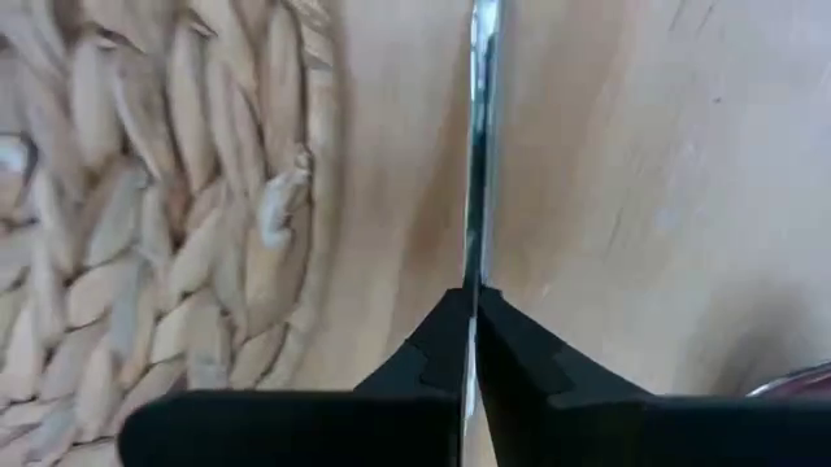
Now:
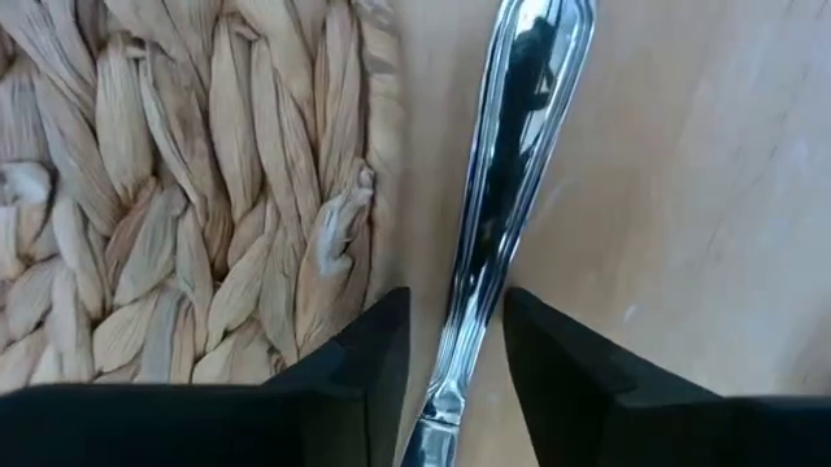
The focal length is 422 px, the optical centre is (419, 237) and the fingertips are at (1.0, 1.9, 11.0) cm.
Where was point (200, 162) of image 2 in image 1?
[161, 143]
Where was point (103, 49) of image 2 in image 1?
[77, 40]
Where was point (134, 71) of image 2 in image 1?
[104, 60]
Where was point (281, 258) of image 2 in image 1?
[231, 229]
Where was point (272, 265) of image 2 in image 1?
[223, 235]
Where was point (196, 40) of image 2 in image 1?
[158, 35]
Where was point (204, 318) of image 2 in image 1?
[164, 281]
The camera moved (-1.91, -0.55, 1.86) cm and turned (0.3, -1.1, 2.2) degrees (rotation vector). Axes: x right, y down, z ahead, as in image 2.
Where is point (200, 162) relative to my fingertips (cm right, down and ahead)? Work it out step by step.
Match in image 1: (161, 143)
Lens distortion: small
Without the rotation = (161, 143) rotated by (-0.3, 1.1, -2.2) degrees = (169, 156)
Parallax in x = 169 - 200 = -31 px
Pixels from centre = 169 - 419 = -250 px
Depth = (focal length × move right - pixels from centre × move ahead) / parallax = (422 × (-1.91) - (-250) × 1.86) / (-31) = (-806.02 - (-465)) / (-31) = -341.02 / (-31) = 11.0 cm
Right of the camera = (x - centre x) × depth / focal length = (200 - 419) × 11.0 / 422 = -5.7 cm
Down from the camera = (y - centre y) × depth / focal length = (162 - 237) × 11.0 / 422 = -2.0 cm
Offset = (right, down, depth) - fingertips = (-5.7, -2.0, 11.0) - (1.0, 1.9, 11.0) = (-6.7, -3.9, 0.0) cm
Between the fingers? no
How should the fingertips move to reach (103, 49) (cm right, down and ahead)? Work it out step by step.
Match in image 1: (77, 40)
Lens distortion: small
Without the rotation = (77, 40) rotated by (-0.3, 1.1, -2.2) degrees = (84, 59)
Parallax in x = 84 - 103 = -19 px
Pixels from centre = 84 - 419 = -335 px
Depth = (focal length × move right - pixels from centre × move ahead) / parallax = (422 × (-1.91) - (-335) × 1.86) / (-19) = (-806.02 - (-623.1)) / (-19) = -182.92 / (-19) = 9.6 cm
Right of the camera = (x - centre x) × depth / focal length = (103 - 419) × 9.6 / 422 = -7.2 cm
Down from the camera = (y - centre y) × depth / focal length = (49 - 237) × 9.6 / 422 = -4.3 cm
Offset = (right, down, depth) - fingertips = (-7.2, -4.3, 9.6) - (1.0, 1.9, 11.0) = (-8.2, -6.2, -1.4) cm
Between the fingers? no
